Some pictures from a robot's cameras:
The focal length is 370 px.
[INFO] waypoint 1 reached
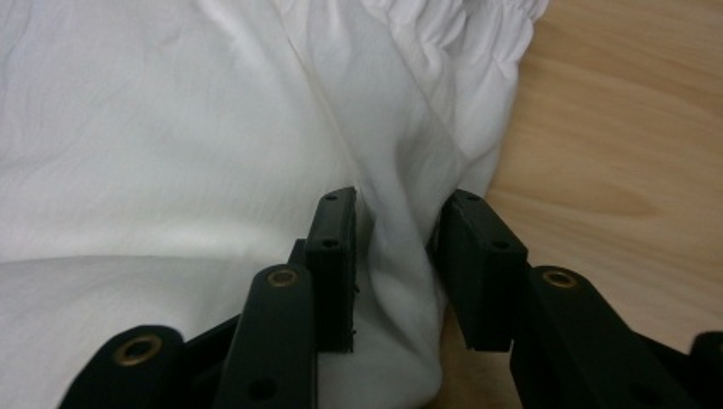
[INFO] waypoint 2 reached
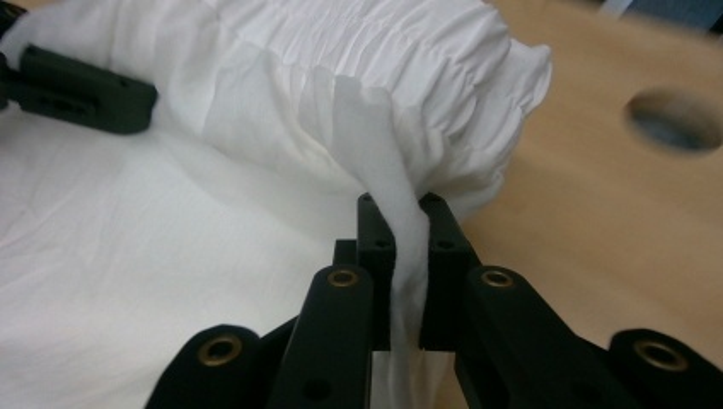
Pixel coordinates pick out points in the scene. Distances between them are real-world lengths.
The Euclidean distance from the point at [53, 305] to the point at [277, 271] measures 8.1 centimeters.
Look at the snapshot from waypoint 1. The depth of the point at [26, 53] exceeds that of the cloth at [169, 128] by 3.7 centimeters.
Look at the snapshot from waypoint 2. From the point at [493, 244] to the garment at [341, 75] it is 10.6 centimeters.
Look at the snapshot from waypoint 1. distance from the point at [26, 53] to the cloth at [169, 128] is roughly 9.8 centimeters
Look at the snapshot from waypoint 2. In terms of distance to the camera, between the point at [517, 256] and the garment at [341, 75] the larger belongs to the point at [517, 256].
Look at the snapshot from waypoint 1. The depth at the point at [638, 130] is 12.5 centimeters.
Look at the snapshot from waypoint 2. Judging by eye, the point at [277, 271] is 14.3 centimeters from the camera.
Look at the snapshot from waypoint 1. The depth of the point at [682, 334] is 10.4 centimeters.
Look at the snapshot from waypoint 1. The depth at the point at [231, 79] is 13.3 centimeters.
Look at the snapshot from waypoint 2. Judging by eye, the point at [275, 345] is 6.2 centimeters from the camera.
